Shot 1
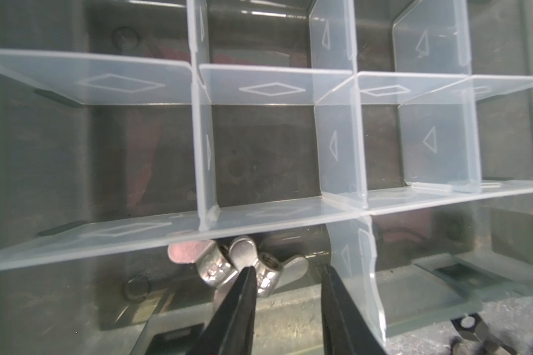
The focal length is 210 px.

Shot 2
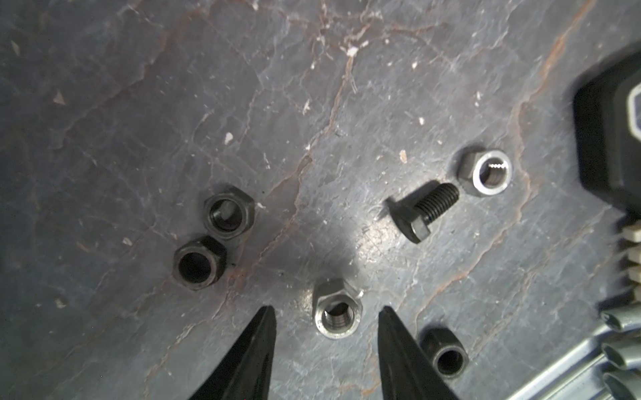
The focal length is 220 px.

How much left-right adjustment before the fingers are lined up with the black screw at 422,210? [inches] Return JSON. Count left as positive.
{"left_in": -1.9}
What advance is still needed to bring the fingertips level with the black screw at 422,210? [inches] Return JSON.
{"result_in": 1.3}
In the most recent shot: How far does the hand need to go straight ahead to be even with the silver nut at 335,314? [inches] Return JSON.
{"result_in": 0.8}
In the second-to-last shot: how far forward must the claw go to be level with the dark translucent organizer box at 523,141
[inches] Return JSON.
{"result_in": 3.1}
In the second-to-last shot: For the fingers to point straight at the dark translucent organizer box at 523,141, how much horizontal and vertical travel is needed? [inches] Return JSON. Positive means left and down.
{"left_in": -6.8, "down_in": -1.2}
